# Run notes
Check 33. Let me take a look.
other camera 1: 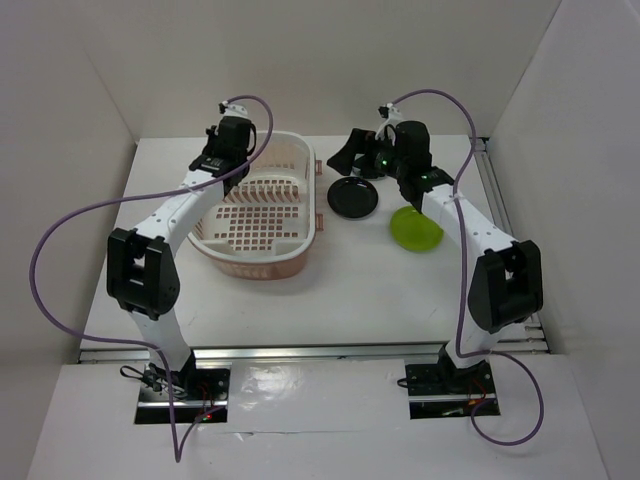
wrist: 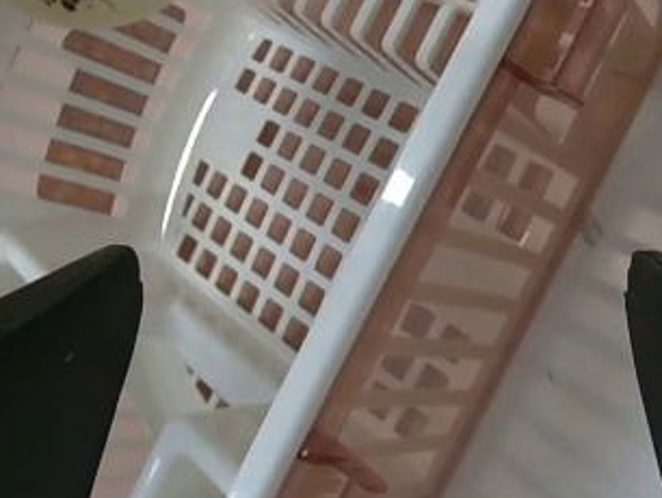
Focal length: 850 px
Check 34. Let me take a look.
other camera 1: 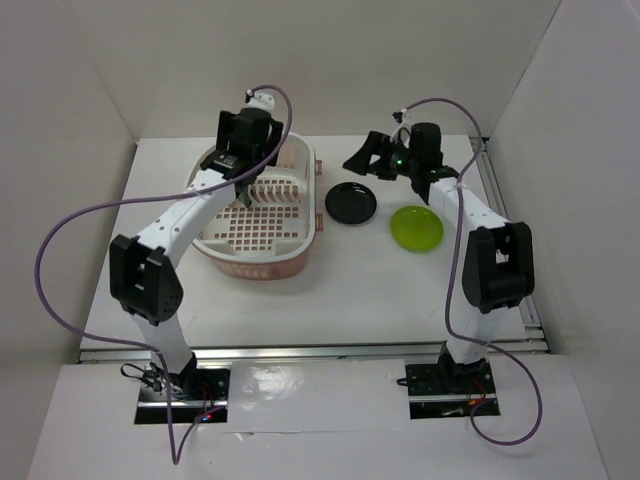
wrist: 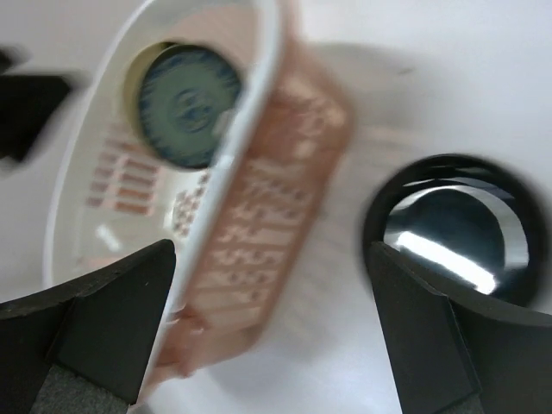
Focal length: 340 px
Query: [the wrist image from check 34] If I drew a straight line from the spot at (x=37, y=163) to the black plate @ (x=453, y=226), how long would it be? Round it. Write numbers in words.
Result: seventy-four centimetres
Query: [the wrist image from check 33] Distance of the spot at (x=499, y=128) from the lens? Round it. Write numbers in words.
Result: twenty-eight centimetres
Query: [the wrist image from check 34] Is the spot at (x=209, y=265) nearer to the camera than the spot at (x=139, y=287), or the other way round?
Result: the spot at (x=139, y=287)
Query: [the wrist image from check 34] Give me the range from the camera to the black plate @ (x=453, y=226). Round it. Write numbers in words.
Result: twenty-eight centimetres
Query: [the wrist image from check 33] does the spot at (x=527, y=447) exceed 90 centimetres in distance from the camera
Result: nope
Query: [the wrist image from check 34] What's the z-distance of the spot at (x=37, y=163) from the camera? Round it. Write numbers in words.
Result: sixty-six centimetres
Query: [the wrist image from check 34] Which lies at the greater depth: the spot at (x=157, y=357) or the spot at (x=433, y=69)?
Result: the spot at (x=433, y=69)
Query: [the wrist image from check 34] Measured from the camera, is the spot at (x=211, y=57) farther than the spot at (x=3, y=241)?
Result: nope
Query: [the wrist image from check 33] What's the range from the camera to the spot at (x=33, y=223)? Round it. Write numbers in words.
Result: fifty centimetres
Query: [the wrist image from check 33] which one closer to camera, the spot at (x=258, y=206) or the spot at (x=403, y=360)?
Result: the spot at (x=403, y=360)
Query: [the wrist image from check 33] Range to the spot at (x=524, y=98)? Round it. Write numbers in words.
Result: twenty-eight centimetres
